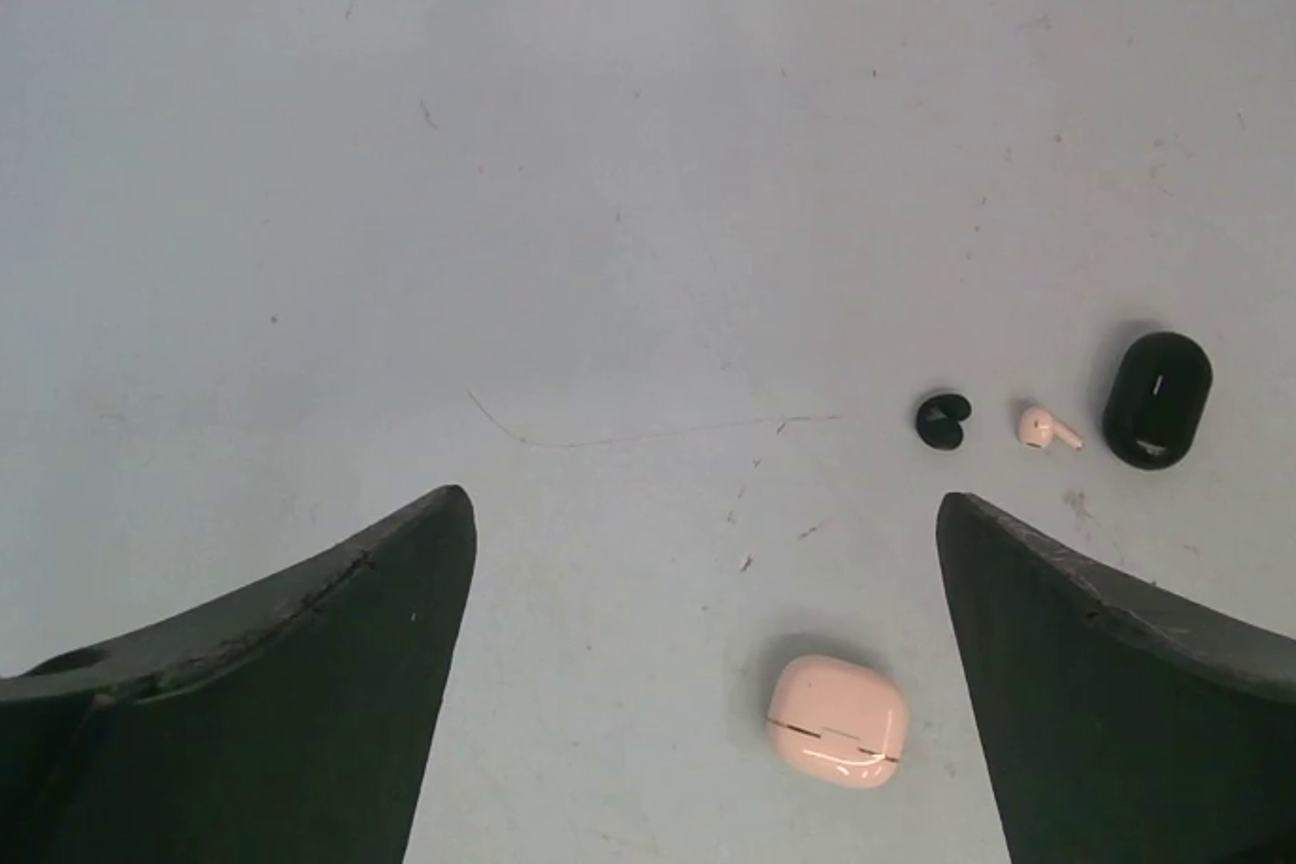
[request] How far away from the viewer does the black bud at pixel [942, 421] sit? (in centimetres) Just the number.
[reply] 36.1
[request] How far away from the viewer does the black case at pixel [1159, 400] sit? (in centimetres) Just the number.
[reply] 35.6
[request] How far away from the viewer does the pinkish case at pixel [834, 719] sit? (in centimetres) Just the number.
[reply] 30.9
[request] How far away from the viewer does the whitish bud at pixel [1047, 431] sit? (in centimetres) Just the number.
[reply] 36.5
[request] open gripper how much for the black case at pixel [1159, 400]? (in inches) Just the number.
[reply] 1.6
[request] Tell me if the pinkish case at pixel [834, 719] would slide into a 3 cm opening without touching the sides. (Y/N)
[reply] N
